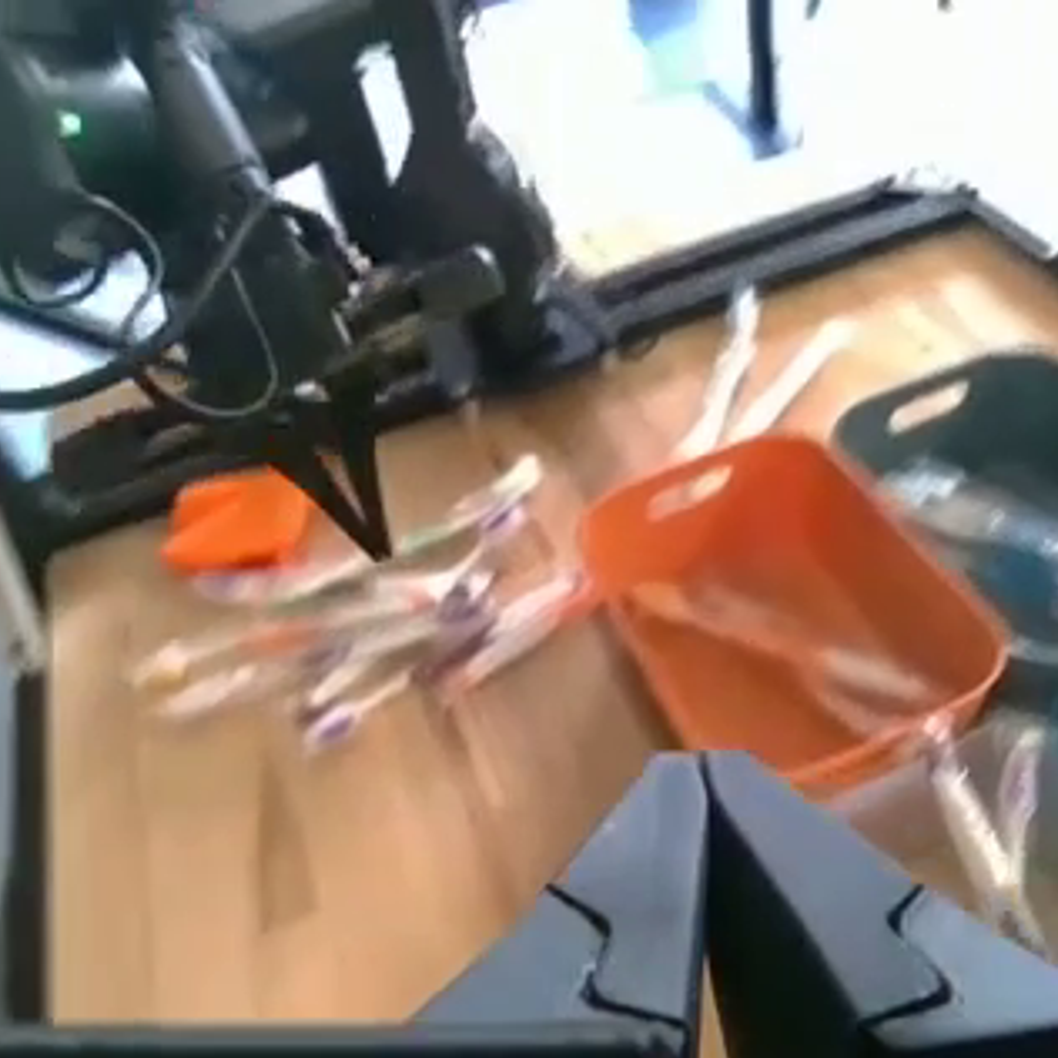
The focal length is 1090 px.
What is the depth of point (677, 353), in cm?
78.4
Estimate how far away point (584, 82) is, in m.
3.170
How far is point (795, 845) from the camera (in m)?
0.082
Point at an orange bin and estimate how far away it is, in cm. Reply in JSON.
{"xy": [758, 520], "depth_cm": 61.5}
